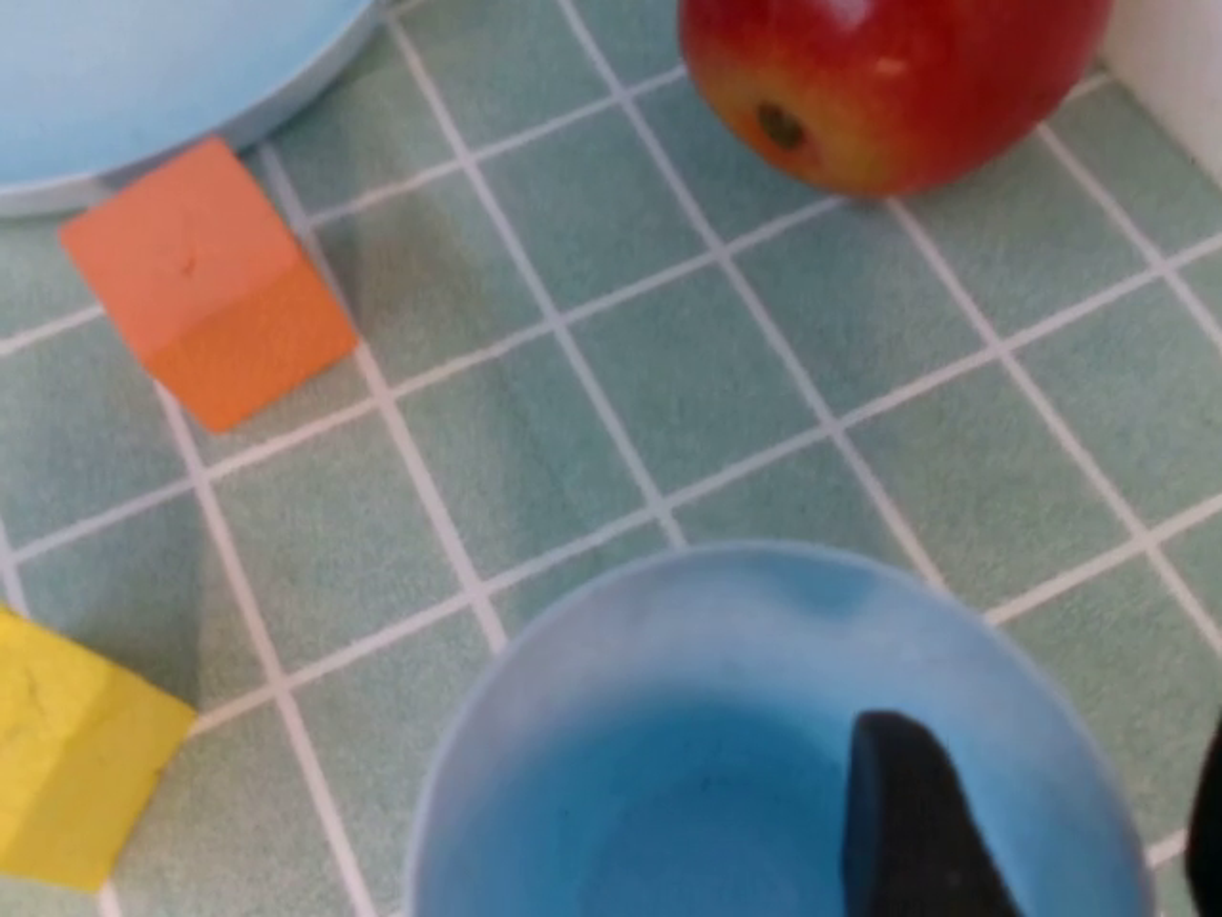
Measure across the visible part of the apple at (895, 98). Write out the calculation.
True size: about 7.2 cm
Edge pixels: (705, 98), (1062, 98)
Apparent size = 1062 - 705 = 357 px
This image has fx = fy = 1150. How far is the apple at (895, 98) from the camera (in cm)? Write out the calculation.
Depth = focal length * true size / apparent size = 1150 * 7.2 / 357 = 23.2 cm
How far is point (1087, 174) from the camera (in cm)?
27.1
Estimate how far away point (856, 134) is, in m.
0.229
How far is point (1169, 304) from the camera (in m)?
0.258
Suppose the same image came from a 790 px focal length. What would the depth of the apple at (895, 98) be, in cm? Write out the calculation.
Depth = focal length * true size / apparent size = 790 * 7.2 / 357 = 15.9 cm
